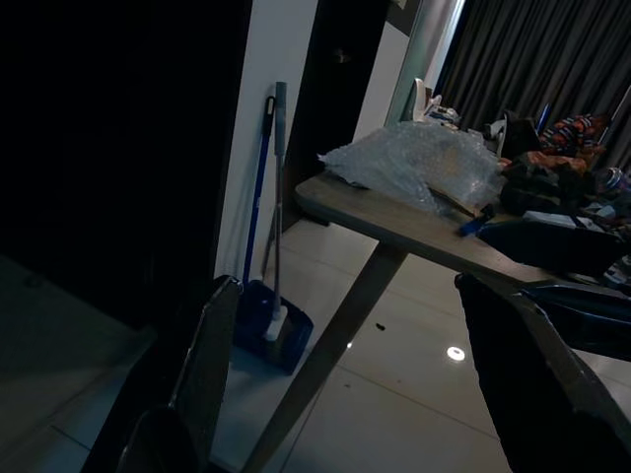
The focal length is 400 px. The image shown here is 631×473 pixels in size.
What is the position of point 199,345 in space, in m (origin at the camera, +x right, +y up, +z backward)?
(-0.023, -0.021, -0.077)

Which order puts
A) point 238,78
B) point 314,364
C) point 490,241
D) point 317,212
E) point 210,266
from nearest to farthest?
point 490,241 → point 317,212 → point 314,364 → point 238,78 → point 210,266

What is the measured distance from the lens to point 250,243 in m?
1.203

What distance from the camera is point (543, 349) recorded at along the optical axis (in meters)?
0.073

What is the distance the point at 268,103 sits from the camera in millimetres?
1019

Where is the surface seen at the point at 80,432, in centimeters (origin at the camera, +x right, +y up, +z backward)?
(-52.6, -43.5, -86.8)

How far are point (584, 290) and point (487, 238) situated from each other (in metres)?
0.086

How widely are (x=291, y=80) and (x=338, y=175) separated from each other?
0.653 m

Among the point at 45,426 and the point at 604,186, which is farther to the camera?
the point at 45,426

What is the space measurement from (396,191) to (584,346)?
1.266 feet

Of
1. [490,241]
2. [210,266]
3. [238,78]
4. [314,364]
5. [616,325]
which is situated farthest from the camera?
[210,266]

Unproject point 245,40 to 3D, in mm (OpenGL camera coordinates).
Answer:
(-152, 397, -818)

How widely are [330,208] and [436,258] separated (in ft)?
0.442

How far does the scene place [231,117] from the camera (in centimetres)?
87.0

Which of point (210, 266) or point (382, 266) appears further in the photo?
point (210, 266)

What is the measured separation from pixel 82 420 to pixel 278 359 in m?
0.495

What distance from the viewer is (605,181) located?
666 millimetres

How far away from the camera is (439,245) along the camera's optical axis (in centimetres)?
44.8

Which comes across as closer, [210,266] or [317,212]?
[317,212]

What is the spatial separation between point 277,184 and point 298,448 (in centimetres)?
68.7

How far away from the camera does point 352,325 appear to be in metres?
0.599

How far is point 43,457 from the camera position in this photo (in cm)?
81.2

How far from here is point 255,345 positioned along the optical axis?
3.851ft
